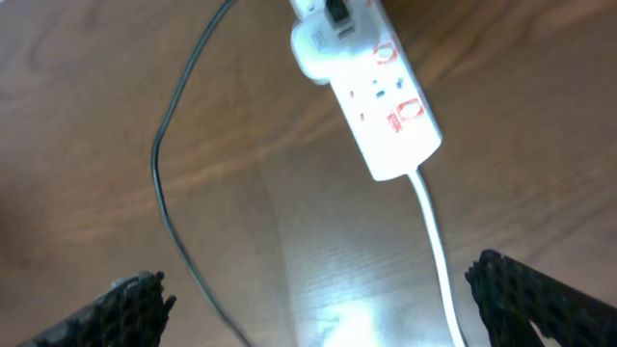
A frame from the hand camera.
- Which of these two is further from the camera: the spot at (106, 109), the spot at (610, 252)?
- It would be the spot at (106, 109).
- Which sits closer to the camera, the spot at (212, 115) or the spot at (571, 19), in this frame?
- The spot at (571, 19) is closer to the camera.
- Find the distance between the spot at (225, 74) and the camera.
- 33.8 cm from the camera.
- dist the spot at (610, 252) to the spot at (212, 115)?
- Roughly 38.6 cm in a straight line.
- the spot at (46, 231) vs the spot at (469, 54), which is further away
- The spot at (46, 231) sits farther back.
